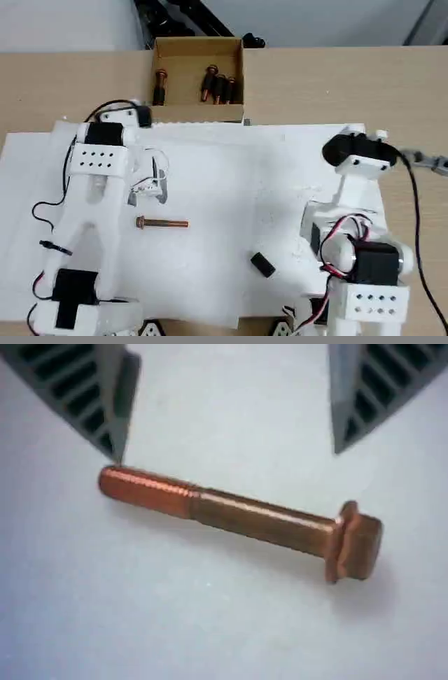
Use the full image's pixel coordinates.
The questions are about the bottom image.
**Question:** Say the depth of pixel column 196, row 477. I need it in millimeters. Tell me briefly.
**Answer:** Pixel column 196, row 477 lies at roughly 197mm from the camera.

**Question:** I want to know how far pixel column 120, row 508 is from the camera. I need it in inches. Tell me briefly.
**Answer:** Relative to the camera, pixel column 120, row 508 sits at a depth of 8.3in.

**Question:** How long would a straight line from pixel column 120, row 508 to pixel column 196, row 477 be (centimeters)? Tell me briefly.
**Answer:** The distance from pixel column 120, row 508 to pixel column 196, row 477 is 5.7cm.

